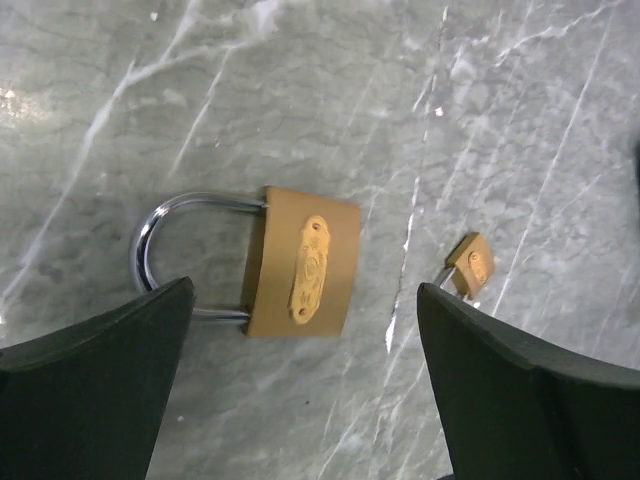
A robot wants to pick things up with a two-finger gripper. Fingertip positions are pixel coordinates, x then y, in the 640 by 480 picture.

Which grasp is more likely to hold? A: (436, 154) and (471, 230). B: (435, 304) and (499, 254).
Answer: B

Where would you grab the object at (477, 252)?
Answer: [[454, 308], [475, 217]]

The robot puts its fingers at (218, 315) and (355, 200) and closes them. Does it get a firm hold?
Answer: Yes

